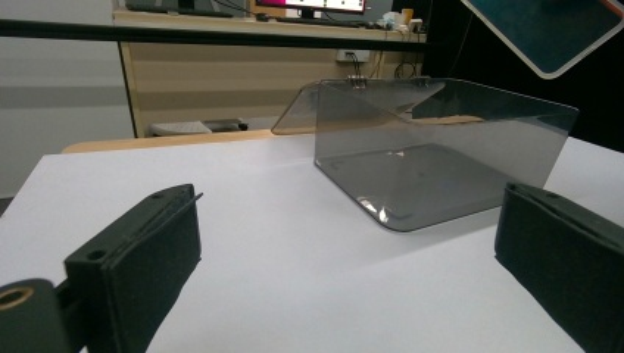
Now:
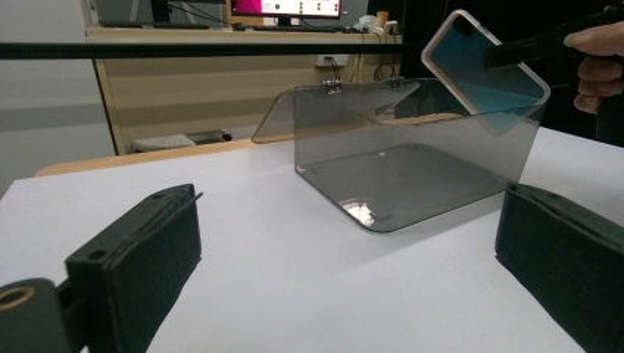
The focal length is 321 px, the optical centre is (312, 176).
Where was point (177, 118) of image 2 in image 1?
[196, 105]
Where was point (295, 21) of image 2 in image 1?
[318, 14]
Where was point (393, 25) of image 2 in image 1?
[418, 23]
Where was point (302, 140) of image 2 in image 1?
[323, 134]
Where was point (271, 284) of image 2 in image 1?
[288, 274]
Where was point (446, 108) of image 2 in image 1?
[470, 110]
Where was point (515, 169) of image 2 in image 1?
[540, 177]
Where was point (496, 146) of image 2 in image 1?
[522, 152]
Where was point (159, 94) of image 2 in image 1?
[180, 80]
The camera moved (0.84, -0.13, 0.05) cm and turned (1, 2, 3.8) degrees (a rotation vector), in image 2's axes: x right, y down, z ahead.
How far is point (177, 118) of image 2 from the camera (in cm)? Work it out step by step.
In image 1: (196, 105)
Lens distortion: small
With the camera's turn undone = (196, 105) rotated by (-1, -2, -3.8) degrees = (179, 118)
Disparity in x = 179 - 177 = 2 px, too small to triangulate
Depth by eye ≈ 138.9 cm
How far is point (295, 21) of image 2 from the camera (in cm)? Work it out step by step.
In image 1: (318, 14)
Lens distortion: small
With the camera's turn undone = (318, 14) rotated by (-1, -2, -3.8) degrees = (296, 21)
Disparity in x = 296 - 295 = 1 px, too small to triangulate
Depth by eye ≈ 186.2 cm
